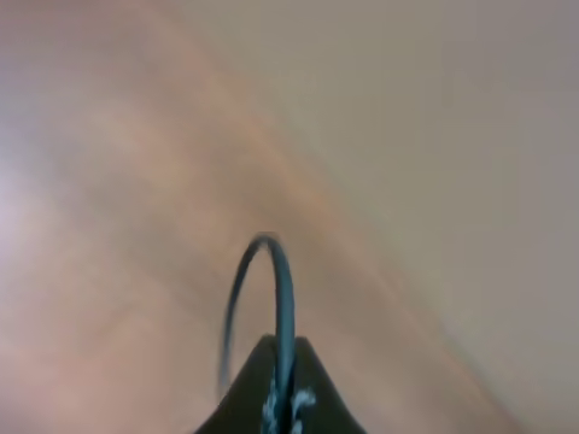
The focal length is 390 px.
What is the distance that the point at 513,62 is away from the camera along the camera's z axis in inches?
13.82

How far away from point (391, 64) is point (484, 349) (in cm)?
46.5

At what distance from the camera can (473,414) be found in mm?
634

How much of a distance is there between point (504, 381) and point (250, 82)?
61.5 centimetres

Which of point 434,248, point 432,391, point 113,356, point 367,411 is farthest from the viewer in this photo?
point 432,391

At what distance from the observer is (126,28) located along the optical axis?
421 mm

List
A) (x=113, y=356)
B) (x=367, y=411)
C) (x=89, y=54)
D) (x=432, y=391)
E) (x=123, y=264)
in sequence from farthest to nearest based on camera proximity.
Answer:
(x=432, y=391) → (x=367, y=411) → (x=89, y=54) → (x=123, y=264) → (x=113, y=356)

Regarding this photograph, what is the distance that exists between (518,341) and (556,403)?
157 mm

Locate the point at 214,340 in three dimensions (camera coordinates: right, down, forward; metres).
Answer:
(-0.072, 0.119, 0.375)

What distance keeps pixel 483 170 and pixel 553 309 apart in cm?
22.9

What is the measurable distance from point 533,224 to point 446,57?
21.6cm

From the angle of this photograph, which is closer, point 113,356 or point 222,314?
point 113,356

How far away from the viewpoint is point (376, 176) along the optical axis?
1.611 ft

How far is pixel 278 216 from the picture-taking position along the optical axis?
0.482 m

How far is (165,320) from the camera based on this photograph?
13.76 inches

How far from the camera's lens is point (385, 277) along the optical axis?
1.933 ft

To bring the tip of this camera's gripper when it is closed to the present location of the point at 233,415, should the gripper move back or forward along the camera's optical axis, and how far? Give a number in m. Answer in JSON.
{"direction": "back", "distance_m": 0.036}

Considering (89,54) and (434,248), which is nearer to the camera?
(89,54)

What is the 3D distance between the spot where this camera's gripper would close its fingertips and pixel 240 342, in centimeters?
31.6

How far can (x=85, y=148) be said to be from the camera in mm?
349

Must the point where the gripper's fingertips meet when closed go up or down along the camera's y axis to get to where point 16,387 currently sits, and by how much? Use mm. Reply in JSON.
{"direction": "down", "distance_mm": 84}

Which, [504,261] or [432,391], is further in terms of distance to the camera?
[432,391]

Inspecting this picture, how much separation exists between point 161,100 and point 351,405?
0.412 metres

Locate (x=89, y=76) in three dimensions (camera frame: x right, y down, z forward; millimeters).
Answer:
(-193, -136, 375)

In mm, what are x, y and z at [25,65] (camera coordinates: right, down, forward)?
(-230, -132, 338)

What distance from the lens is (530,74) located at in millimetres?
350

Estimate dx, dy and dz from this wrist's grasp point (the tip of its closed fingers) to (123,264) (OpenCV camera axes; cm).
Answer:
(-14.4, 0.8, 24.6)
